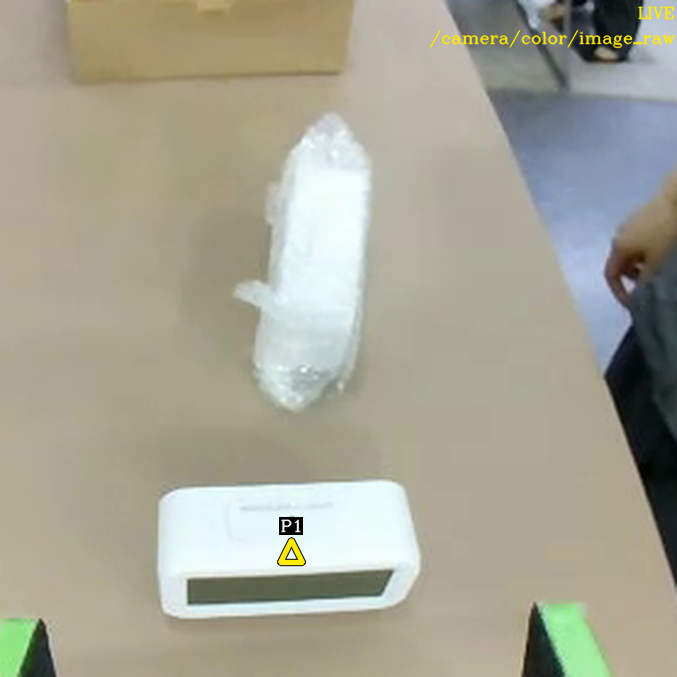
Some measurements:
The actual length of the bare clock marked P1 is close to 131 millimetres.
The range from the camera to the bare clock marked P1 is 439 millimetres.
